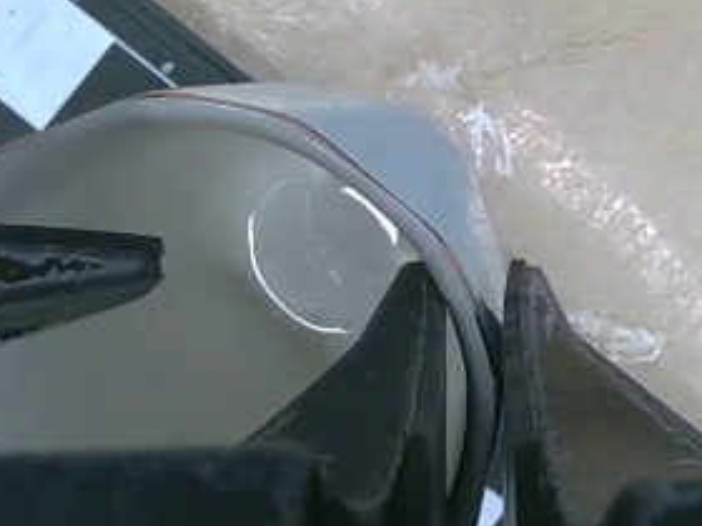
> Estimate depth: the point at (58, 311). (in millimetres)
Its depth is about 111 mm.
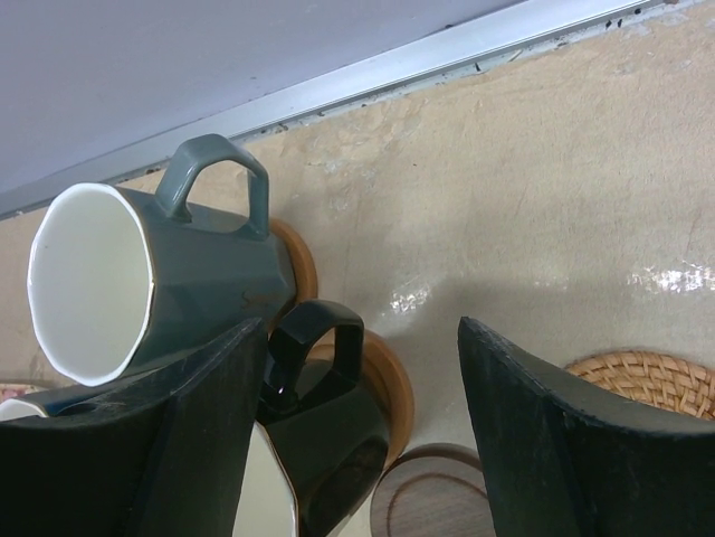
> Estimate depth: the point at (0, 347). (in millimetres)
Its depth is about 434 mm.
